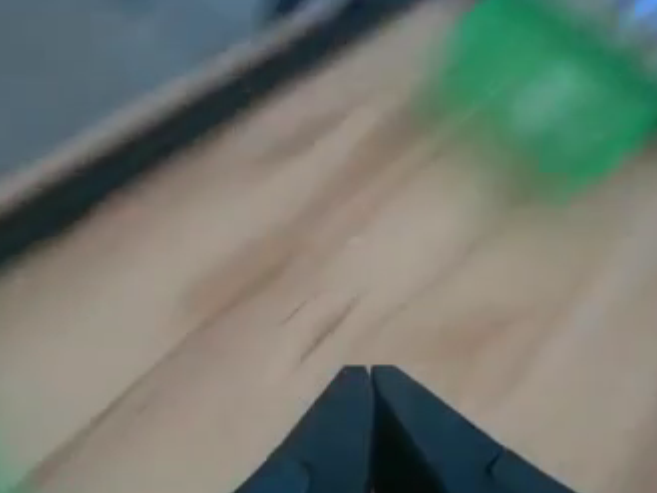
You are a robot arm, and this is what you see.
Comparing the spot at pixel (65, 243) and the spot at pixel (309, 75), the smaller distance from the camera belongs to the spot at pixel (65, 243).
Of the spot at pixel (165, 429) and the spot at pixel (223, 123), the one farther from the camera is the spot at pixel (223, 123).
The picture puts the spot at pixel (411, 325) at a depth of 0.369m.
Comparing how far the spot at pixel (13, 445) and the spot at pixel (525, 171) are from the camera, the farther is the spot at pixel (525, 171).
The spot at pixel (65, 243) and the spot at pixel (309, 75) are 0.209m apart.
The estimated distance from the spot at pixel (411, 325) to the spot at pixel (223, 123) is 0.176m.
